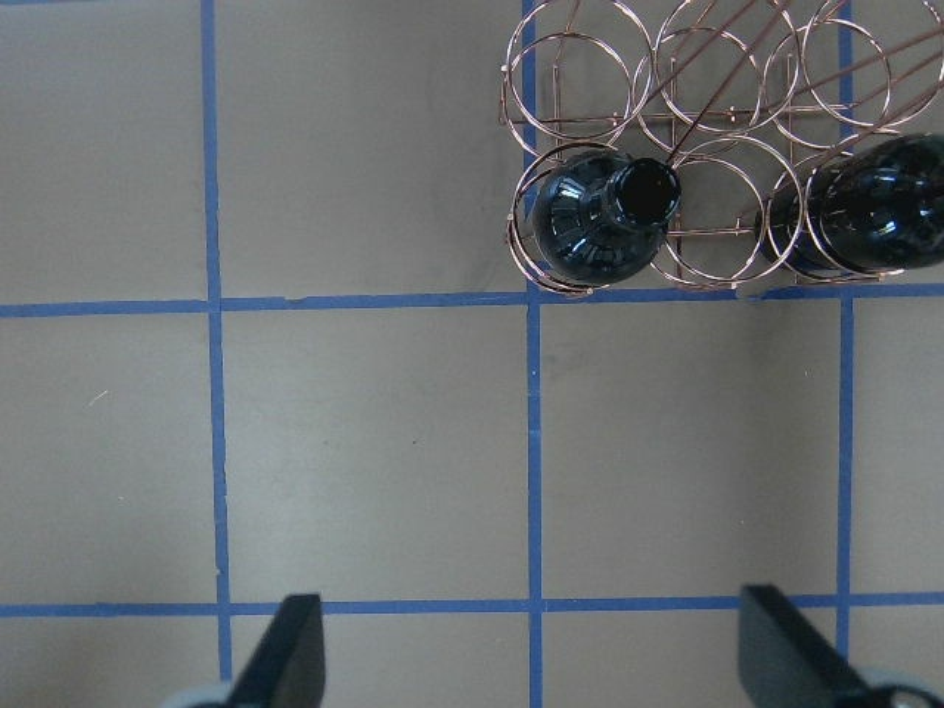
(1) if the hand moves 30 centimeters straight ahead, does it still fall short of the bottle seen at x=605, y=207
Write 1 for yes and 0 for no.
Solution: 0
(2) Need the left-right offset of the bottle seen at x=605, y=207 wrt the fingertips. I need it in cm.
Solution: 4.1 centimeters right
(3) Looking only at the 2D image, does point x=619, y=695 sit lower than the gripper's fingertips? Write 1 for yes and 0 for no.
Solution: 1
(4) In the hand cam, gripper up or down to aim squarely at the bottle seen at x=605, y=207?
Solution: up
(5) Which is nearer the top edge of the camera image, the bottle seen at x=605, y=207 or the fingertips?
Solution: the bottle seen at x=605, y=207
